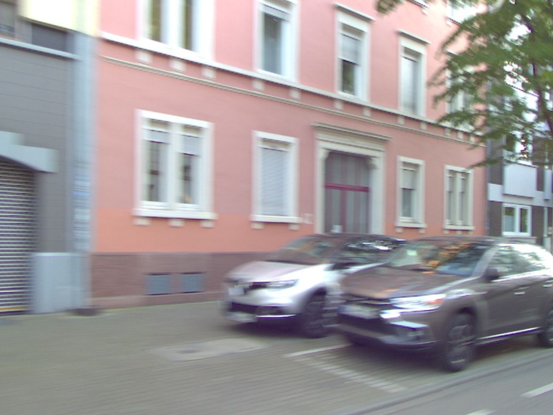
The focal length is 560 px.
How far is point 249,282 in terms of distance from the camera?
8.43m

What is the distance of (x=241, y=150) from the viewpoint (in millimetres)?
13045

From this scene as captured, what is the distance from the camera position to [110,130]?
10836 mm

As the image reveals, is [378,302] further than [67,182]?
No

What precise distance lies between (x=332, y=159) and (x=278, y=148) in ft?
14.3

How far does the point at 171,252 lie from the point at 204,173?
1.87 metres

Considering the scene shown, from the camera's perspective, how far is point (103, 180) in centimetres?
1069

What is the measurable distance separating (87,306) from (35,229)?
169 cm

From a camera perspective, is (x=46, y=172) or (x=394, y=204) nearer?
(x=46, y=172)

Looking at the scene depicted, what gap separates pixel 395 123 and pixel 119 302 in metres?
10.1

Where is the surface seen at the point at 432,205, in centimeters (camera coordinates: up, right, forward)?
(6, 498, 1828)

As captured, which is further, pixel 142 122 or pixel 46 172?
pixel 142 122

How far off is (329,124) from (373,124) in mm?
2027

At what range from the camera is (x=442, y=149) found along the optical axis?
61.7 ft

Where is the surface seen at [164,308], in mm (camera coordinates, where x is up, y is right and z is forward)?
(-1881, -2174, 10739)

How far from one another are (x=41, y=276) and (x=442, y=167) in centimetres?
1336

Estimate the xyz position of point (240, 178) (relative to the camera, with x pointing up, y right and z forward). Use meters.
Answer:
(0.64, -0.83, 13.02)

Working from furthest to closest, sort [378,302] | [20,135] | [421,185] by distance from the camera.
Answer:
[421,185] > [20,135] > [378,302]

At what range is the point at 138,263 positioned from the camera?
11109 millimetres

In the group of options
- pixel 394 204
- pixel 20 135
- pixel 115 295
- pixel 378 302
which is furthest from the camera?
pixel 394 204

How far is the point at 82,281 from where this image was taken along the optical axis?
33.3ft

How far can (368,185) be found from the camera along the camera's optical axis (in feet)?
54.4

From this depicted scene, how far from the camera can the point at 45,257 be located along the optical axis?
389 inches
